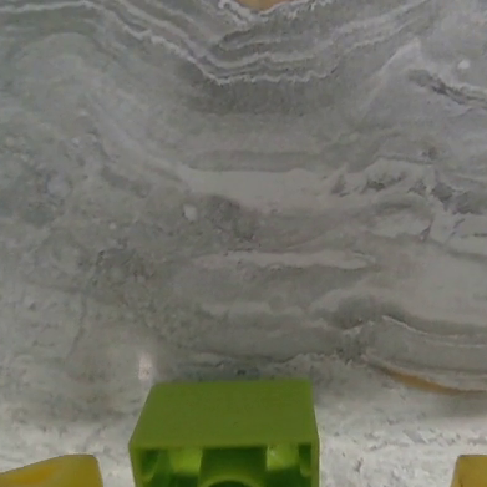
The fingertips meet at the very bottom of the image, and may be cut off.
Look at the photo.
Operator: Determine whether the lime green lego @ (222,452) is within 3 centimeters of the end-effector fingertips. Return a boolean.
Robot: true
